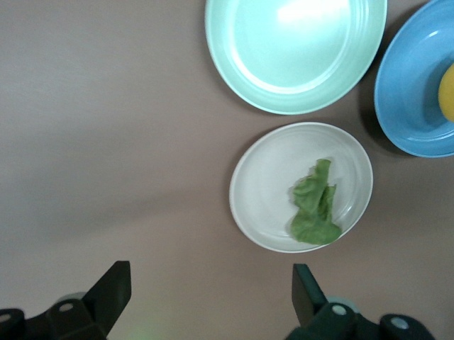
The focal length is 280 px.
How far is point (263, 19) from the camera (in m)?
0.309
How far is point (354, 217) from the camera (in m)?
0.401
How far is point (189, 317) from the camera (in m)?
0.485
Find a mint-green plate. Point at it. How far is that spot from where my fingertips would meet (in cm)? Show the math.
Where the fingertips would meet: pixel (211, 276), depth ≈ 16.4 cm
Mint-green plate: pixel (291, 56), depth ≈ 32.5 cm
Ahead = object depth - fingertip depth = 32.5 - 16.4 = 16.1 cm
Right of the fingertips ≈ 8.4 cm
Down from the fingertips ≈ -20.1 cm
Total distance = √(ahead² + right² + down²) = √(16.1² + 8.4² + (-20.1)²) = 27.1 cm
